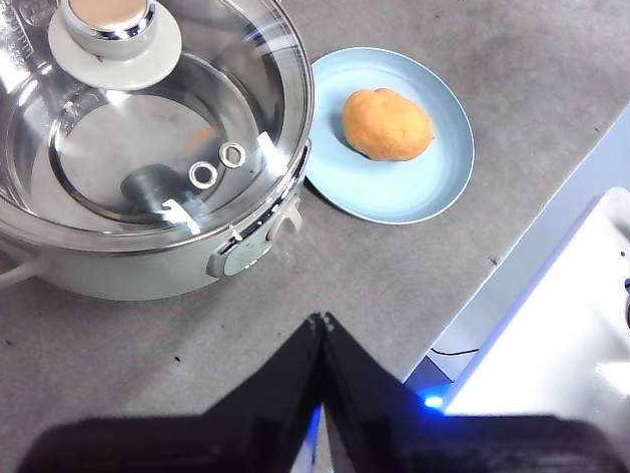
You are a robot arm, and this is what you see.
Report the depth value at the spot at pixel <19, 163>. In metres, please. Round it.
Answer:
Approximately 0.33 metres.
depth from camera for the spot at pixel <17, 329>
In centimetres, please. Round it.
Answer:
It's about 36 centimetres away.
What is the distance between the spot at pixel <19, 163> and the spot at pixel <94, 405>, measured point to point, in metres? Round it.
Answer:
approx 0.19 metres
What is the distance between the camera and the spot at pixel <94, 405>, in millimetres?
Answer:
Roughly 350 millimetres.
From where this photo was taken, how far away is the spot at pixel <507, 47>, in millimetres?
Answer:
Roughly 568 millimetres.
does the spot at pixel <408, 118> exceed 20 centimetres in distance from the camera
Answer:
yes
